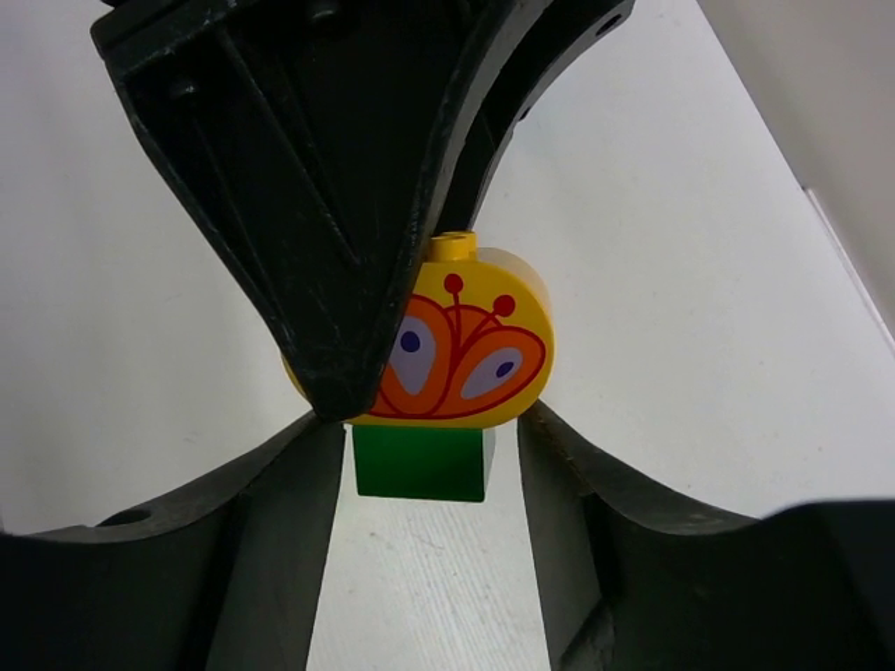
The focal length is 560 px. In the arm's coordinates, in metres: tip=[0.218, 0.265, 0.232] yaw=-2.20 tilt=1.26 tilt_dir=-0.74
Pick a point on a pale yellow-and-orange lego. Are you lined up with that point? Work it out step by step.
Pale yellow-and-orange lego: pixel (470, 362)
Where the gripper would land if lowered straight down: (430, 410)
Error right in the picture ~ -0.001 m
Error up in the picture ~ 0.003 m
Picture right, in the arm's axes = (cos(yaw), sin(yaw)) = (cos(-2.20), sin(-2.20)) = (-0.589, -0.808)
Picture up, in the arm's axes = (-sin(yaw), cos(yaw)) = (0.808, -0.589)
Move = error right * picture right + error up * picture up = -0.001 * (-0.589, -0.808) + 0.003 * (0.808, -0.589) = (0.003, -0.001) m
Goal = tip + move = (0.218, 0.265) + (0.003, -0.001) = (0.221, 0.264) m
Distance to move = sqrt(0.003**2 + (-0.001)**2) = 0.003 m
Lined up (within 0.02 m)? 0.003 < 0.02, so yes
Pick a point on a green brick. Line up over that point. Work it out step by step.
Green brick: pixel (402, 462)
Where the gripper would land if lowered straight down: (430, 410)
Error right in the picture ~ -0.010 m
Error up in the picture ~ -0.016 m
Picture right, in the arm's axes = (cos(yaw), sin(yaw)) = (cos(-2.20), sin(-2.20)) = (-0.589, -0.808)
Picture up, in the arm's axes = (-sin(yaw), cos(yaw)) = (0.808, -0.589)
Move = error right * picture right + error up * picture up = -0.010 * (-0.589, -0.808) + (-0.016) * (0.808, -0.589) = (-0.007, 0.018) m
Goal = tip + move = (0.218, 0.265) + (-0.007, 0.018) = (0.211, 0.283) m
Distance to move = sqrt((-0.007)**2 + 0.018**2) = 0.019 m
Lined up before moving (within 0.02 m)? 0.019 < 0.02, so yes
